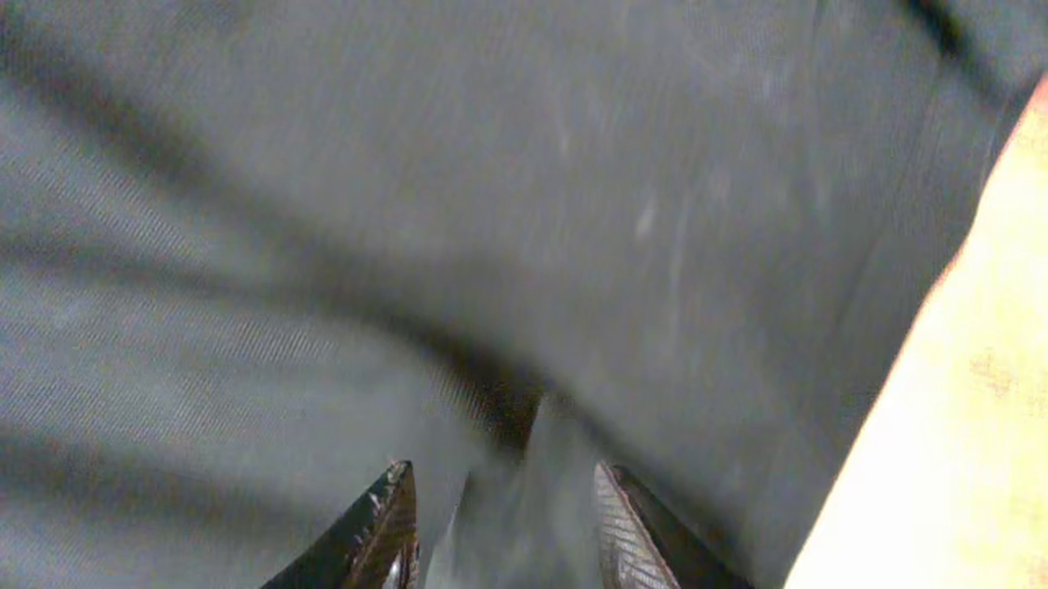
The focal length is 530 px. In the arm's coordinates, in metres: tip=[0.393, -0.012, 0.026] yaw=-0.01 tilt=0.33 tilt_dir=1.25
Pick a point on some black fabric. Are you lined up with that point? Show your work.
Black fabric: pixel (627, 195)
Where the gripper would land: (503, 417)
Error right in the image: about 0.029 m
Error up in the image: about 0.054 m
Image right, in the arm's axes = (cos(yaw), sin(yaw)) = (cos(-0.01), sin(-0.01)) = (1.000, -0.010)
Image up, in the arm's axes = (-sin(yaw), cos(yaw)) = (0.010, 1.000)
Move = error right * image right + error up * image up = 0.029 * (1.000, -0.010) + 0.054 * (0.010, 1.000) = (0.030, 0.054) m
Target = tip + move = (0.393, -0.012) + (0.030, 0.054) = (0.423, 0.042) m
Distance to move = sqrt(0.030^2 + 0.054^2) = 0.062 m
Lined up (within 0.02 m)? 0.062 >= 0.02, so no
